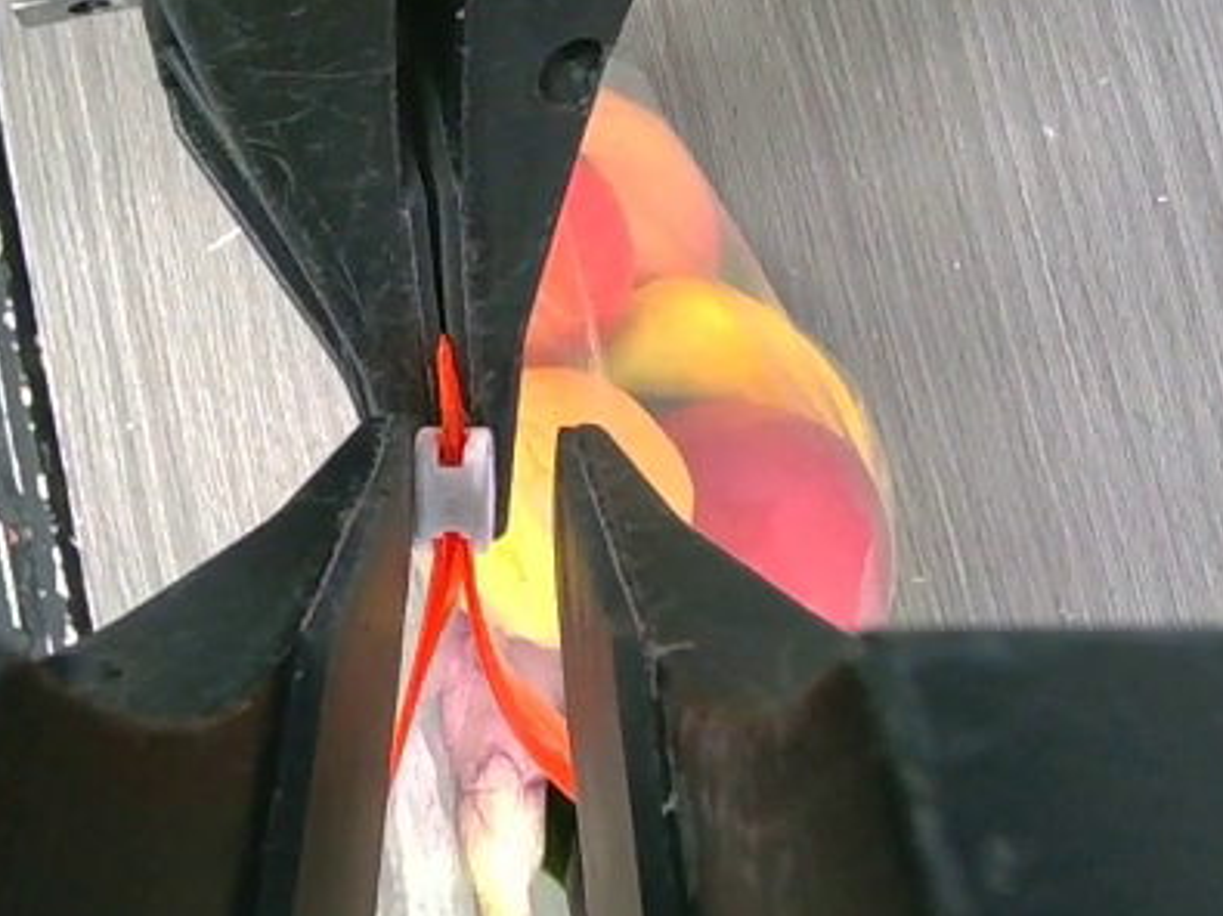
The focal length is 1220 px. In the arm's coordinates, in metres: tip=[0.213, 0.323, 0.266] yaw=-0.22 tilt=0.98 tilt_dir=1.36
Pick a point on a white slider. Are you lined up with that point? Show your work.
White slider: pixel (456, 487)
Going straight down, the gripper lands at: (481, 443)
Offset right in the image ≈ -0.004 m
Offset up in the image ≈ -0.006 m
Image right, in the arm's axes = (cos(yaw), sin(yaw)) = (cos(-0.22), sin(-0.22)) = (0.976, -0.218)
Image up, in the arm's axes = (-sin(yaw), cos(yaw)) = (0.218, 0.976)
Move = offset right × image right + offset up × image up = -0.004 × (0.976, -0.218) + (-0.006) × (0.218, 0.976) = (-0.005, -0.005) m
Goal = tip + move = (0.213, 0.323) + (-0.005, -0.005) = (0.208, 0.318) m
Distance to move = √((-0.005)² + (-0.005)²) = 0.007 m
Lined up (within 0.02 m)? 0.007 < 0.02, so yes
